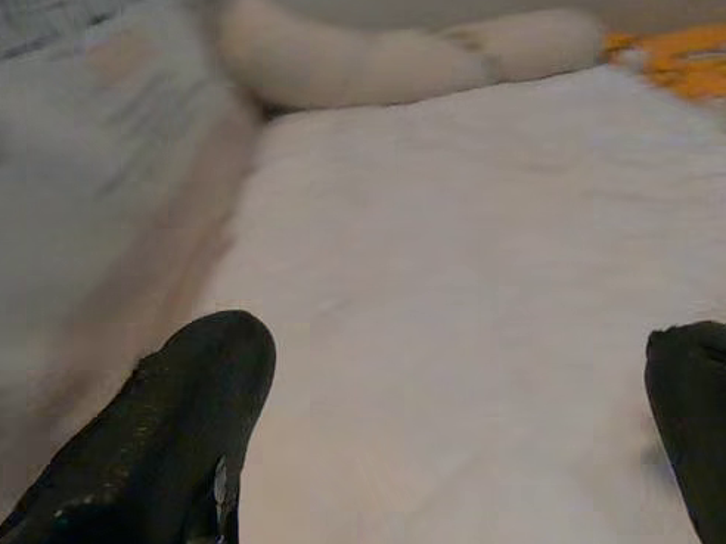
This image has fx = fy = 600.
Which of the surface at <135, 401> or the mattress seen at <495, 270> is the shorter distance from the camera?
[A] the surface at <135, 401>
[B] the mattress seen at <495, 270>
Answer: A
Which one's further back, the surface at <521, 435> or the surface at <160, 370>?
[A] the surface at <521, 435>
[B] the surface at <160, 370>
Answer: A
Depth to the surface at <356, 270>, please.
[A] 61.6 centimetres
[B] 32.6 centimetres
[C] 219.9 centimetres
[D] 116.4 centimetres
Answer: A
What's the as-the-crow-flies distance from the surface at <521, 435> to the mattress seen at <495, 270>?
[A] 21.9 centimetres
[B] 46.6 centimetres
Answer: A
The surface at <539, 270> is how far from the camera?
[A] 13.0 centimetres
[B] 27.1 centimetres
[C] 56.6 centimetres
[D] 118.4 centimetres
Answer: C
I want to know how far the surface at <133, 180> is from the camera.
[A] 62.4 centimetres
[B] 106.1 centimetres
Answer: A
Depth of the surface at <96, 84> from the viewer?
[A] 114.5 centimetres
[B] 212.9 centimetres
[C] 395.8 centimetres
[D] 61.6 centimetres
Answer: D
